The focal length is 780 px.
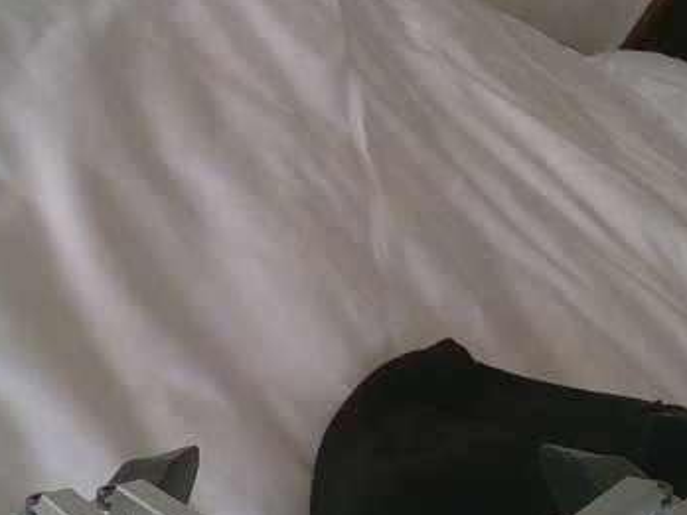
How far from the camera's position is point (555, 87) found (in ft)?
3.281

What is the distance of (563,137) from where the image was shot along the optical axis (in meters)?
0.769

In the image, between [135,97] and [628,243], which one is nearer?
[135,97]

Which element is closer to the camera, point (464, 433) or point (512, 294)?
point (464, 433)

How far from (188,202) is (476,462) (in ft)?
0.628

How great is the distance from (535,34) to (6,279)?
1.275 metres

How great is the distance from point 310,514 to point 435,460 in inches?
1.94

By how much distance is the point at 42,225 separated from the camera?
0.317 meters

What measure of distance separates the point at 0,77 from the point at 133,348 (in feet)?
0.618

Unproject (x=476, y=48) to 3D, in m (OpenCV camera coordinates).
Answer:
(0.154, -0.242, 0.911)

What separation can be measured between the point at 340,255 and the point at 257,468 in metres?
0.162

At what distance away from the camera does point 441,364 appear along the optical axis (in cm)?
34.2

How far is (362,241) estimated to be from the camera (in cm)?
42.4

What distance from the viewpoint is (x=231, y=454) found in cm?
26.1

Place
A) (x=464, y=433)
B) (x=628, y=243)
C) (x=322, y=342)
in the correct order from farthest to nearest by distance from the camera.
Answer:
(x=628, y=243) → (x=322, y=342) → (x=464, y=433)

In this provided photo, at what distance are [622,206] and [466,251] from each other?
0.280 meters

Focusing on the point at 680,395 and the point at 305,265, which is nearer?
the point at 305,265

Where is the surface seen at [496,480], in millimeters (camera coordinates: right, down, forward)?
(54, 79, 273)

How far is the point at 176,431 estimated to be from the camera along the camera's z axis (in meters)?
0.258

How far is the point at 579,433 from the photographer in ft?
1.082

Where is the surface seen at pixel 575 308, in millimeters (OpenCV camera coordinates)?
(148, 33, 500)

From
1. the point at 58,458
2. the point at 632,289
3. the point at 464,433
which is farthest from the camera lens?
the point at 632,289

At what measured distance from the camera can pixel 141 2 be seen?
58.6 cm
